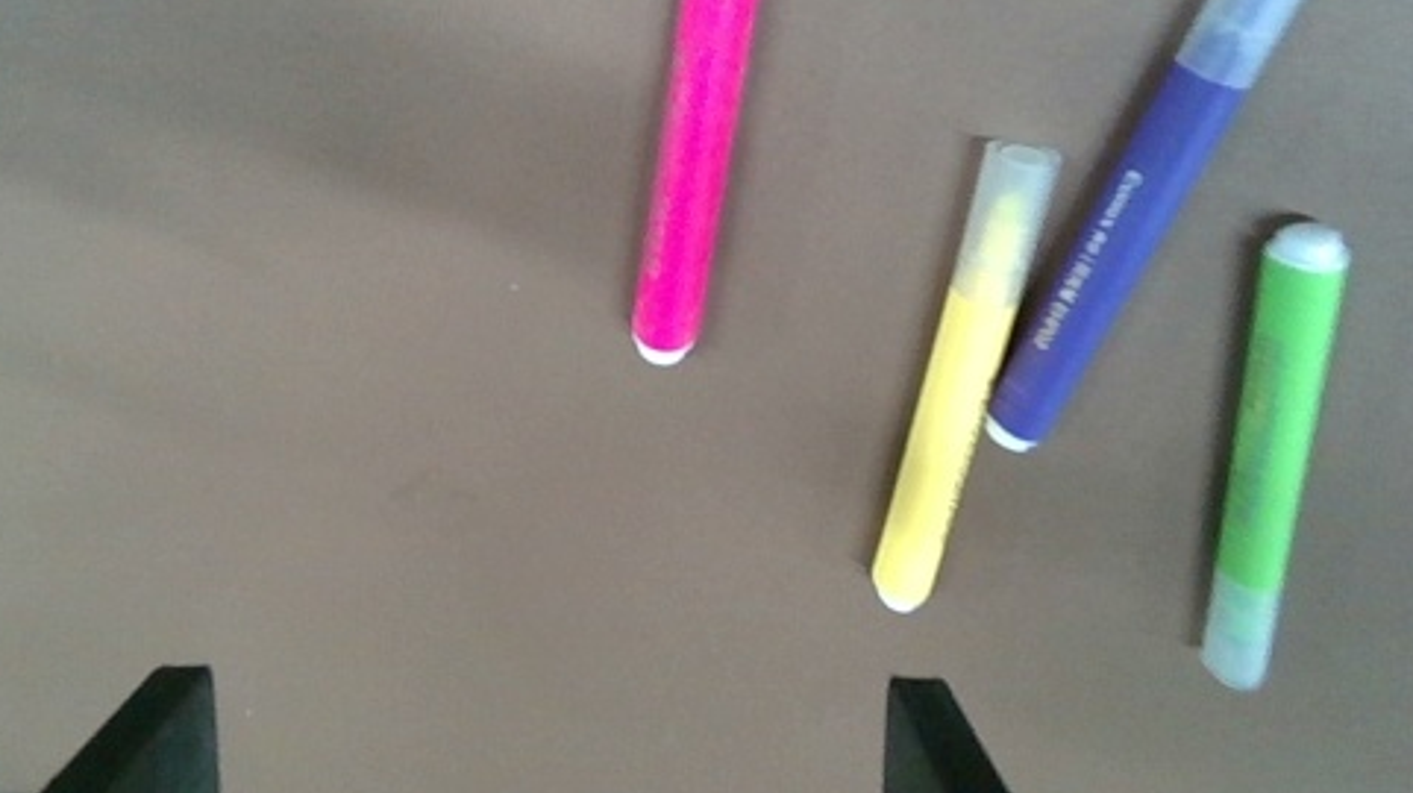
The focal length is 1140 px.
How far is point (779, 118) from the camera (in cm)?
25.1
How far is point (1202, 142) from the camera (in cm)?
22.6
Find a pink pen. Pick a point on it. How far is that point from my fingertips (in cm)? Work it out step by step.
Where the fingertips would meet: pixel (550, 745), depth ≈ 16.4 cm
Pink pen: pixel (700, 98), depth ≈ 24.1 cm
Ahead = object depth - fingertip depth = 24.1 - 16.4 = 7.7 cm
Right of the fingertips ≈ 2.7 cm
Down from the fingertips ≈ -10.8 cm
Distance = √(ahead² + right² + down²) = √(7.7² + 2.7² + (-10.8)²) = 13.5 cm
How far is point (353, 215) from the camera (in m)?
0.282
